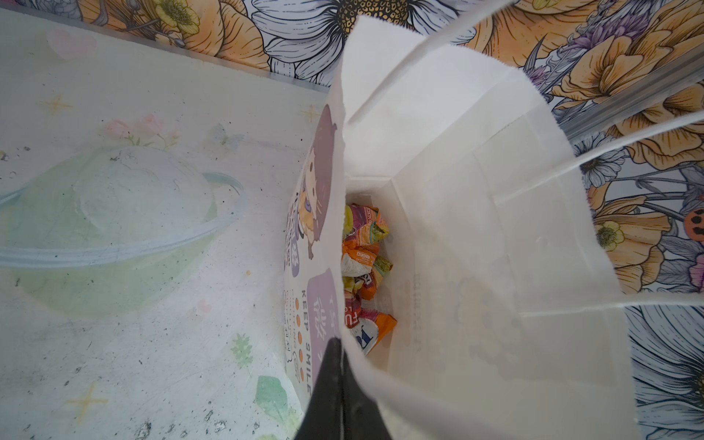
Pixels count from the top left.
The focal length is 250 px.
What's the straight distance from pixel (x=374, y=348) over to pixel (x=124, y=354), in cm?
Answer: Approximately 27 cm.
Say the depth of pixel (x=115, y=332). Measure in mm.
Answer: Approximately 260 mm.
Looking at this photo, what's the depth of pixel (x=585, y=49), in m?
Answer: Approximately 0.43 m.
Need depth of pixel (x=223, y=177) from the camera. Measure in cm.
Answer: Approximately 35 cm.
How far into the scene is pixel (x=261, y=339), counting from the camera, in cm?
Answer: Approximately 30 cm.
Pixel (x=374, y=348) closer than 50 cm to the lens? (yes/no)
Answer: Yes.
